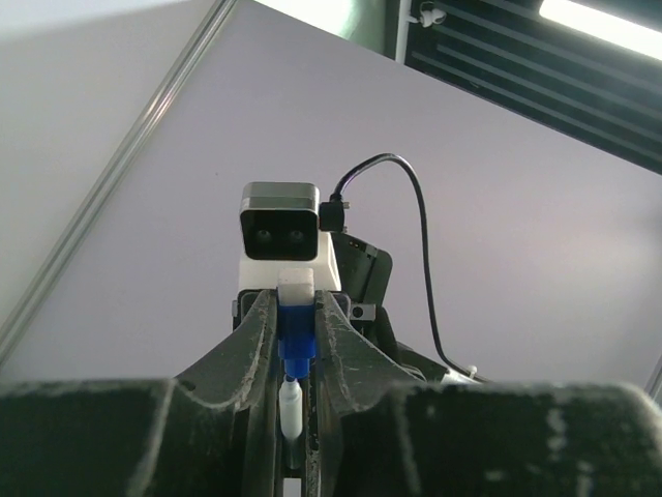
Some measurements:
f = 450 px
The distance from the camera to the surface at [575, 374] is 75.8 centimeters.
The distance from the camera to the surface at [659, 111] is 251.9 centimeters.
The distance from the camera to the surface at [659, 263] is 78.6 centimeters.
The distance from the camera to the surface at [350, 352] is 9.3 centimeters.
The distance from the camera to the surface at [131, 93] is 84.1 centimeters.
The distance from the camera to the surface at [354, 100] is 88.8 centimeters.
In the real scene, the surface at [350, 352] and the surface at [621, 149] are separated by 341.4 centimeters, point to point.
